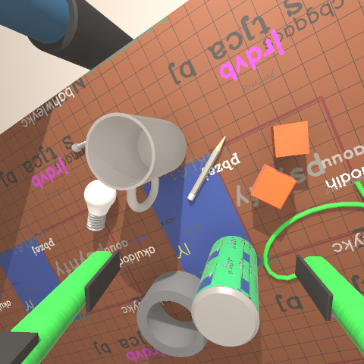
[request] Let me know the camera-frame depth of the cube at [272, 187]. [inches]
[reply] Roughly 10 inches.
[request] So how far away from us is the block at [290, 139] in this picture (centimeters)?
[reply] Roughly 25 centimeters from the viewpoint.
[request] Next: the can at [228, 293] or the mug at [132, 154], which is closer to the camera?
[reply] The can sits closer.
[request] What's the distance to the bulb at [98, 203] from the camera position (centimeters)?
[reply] 33 centimeters, roughly.
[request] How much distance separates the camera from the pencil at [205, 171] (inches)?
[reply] Depth: 12 inches.
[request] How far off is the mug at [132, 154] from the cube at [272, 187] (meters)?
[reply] The distance is about 0.19 meters.
